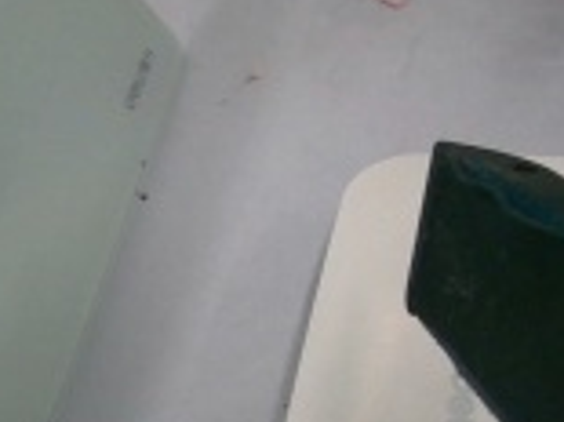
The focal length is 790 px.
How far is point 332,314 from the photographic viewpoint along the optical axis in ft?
0.550

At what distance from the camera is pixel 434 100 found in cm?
22.7

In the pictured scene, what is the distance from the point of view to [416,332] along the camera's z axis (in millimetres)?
161

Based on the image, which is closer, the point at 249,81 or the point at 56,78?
the point at 56,78

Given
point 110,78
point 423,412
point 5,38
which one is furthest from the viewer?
point 110,78

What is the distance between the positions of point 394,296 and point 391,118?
2.89 inches

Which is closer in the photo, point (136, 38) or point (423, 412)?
point (423, 412)

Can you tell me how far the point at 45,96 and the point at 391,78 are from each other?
9.6 cm

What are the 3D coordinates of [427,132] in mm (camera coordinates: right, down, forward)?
(36, -20, 222)

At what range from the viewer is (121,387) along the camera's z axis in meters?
0.199

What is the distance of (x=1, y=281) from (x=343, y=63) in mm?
118

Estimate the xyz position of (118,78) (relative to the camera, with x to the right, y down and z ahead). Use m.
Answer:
(-0.048, -0.039, 0.229)

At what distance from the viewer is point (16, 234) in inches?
7.49

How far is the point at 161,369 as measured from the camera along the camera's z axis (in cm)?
20.0

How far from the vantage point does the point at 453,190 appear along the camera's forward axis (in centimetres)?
10.1

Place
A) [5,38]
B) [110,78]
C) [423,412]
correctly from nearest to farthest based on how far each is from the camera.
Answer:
1. [423,412]
2. [5,38]
3. [110,78]

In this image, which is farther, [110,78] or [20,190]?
[110,78]

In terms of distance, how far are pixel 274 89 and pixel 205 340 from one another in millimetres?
82

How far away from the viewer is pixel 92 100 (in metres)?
0.219

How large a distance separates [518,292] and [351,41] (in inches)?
6.45

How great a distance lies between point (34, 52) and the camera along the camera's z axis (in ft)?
0.660

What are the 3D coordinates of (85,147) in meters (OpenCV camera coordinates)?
(-0.054, -0.018, 0.214)

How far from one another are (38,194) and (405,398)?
0.103m
